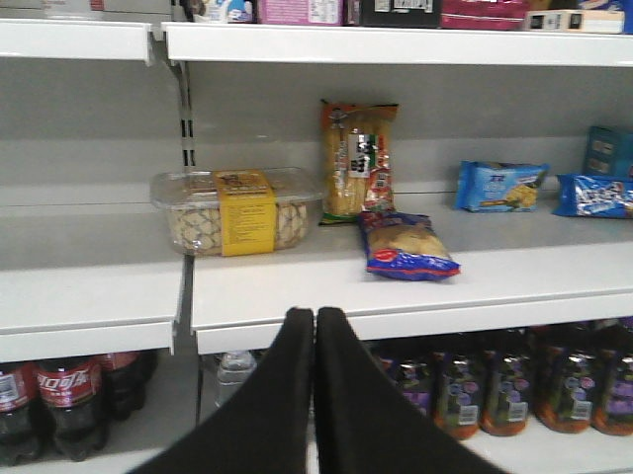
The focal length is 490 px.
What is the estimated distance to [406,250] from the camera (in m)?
0.63

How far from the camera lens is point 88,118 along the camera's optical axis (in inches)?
29.90

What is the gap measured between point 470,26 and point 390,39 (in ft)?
0.46

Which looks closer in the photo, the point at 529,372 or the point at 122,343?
the point at 122,343

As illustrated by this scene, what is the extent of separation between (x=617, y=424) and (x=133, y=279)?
30.16 inches

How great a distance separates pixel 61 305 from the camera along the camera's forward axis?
0.56 m

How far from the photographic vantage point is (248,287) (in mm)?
603

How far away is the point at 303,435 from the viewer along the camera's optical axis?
6.8 cm

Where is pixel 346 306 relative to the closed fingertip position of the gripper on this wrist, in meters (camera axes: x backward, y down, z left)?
(-0.446, 0.068, -0.038)

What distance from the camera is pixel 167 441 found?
29.61 inches

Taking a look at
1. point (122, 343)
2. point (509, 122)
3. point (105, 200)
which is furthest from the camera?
point (509, 122)

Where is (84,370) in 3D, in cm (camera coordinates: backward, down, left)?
(-68.1, 20.6, 31.6)

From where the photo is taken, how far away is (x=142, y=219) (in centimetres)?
79.8

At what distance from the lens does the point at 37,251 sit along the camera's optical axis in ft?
2.25

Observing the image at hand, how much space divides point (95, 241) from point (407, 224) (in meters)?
0.46

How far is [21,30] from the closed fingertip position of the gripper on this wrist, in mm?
424

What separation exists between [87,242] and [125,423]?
29.6 centimetres

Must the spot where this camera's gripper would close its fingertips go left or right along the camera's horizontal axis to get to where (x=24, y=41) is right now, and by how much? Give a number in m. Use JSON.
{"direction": "left", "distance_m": 0.243}

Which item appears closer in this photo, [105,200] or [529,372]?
[529,372]

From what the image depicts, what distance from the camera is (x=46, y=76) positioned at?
0.73 meters

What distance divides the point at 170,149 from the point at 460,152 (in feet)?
1.68

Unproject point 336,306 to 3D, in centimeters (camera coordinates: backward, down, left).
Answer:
(-56.6, 9.8, -2.6)

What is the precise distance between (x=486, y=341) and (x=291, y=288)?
347 millimetres

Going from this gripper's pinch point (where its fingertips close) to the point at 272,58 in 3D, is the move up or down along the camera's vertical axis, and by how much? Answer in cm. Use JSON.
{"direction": "up", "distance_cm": 17.4}

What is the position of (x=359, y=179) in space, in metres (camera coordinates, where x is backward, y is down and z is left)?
(-0.789, -0.069, -0.073)

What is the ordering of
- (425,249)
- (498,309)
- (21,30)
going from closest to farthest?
1. (21,30)
2. (498,309)
3. (425,249)

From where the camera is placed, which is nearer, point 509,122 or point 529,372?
point 529,372
